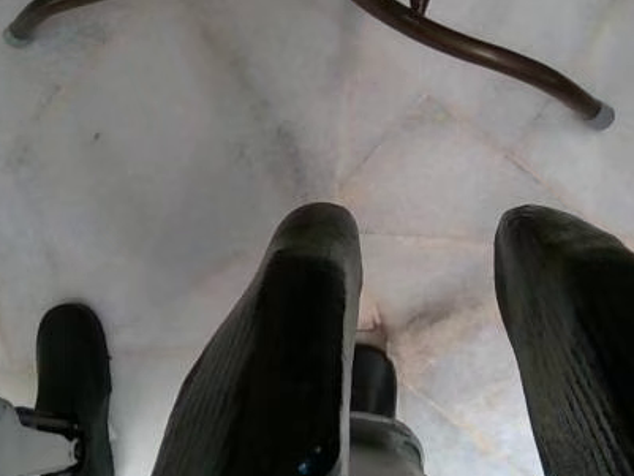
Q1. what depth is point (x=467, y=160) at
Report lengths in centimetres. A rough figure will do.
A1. 64 cm.

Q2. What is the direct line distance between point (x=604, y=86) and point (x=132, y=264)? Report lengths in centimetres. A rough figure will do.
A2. 52 cm.

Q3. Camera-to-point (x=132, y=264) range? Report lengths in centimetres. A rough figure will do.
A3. 66 cm.

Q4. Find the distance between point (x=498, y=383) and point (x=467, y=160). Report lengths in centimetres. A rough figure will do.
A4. 22 cm.

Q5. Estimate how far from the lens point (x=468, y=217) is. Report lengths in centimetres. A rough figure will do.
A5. 64 cm.

